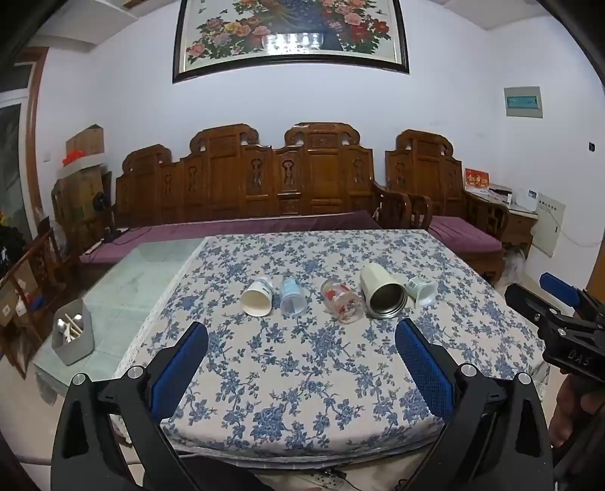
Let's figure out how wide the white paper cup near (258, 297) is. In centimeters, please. About 6.9 cm, judging by the image.
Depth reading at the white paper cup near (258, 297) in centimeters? I'd estimate 49.3 cm.
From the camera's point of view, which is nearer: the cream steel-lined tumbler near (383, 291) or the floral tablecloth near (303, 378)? The floral tablecloth is closer to the camera.
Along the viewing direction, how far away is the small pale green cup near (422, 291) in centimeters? Somewhere near 49.5 cm.
